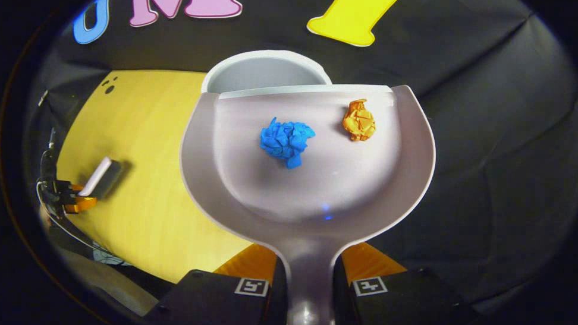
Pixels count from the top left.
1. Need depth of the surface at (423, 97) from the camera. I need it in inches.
17.0in
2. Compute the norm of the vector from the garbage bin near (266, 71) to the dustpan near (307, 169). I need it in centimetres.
31.5cm
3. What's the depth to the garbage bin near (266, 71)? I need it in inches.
14.6in
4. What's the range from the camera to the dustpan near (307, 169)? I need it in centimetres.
16.8cm
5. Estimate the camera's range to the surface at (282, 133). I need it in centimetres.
16.8cm
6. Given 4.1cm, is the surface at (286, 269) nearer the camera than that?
no
